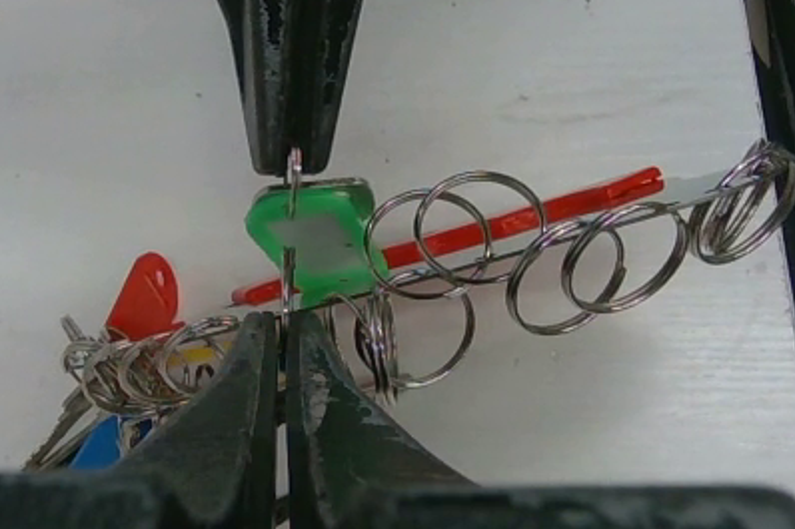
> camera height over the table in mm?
211
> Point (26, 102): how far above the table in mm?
0
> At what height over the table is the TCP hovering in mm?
72
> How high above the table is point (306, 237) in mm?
82
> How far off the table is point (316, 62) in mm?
113
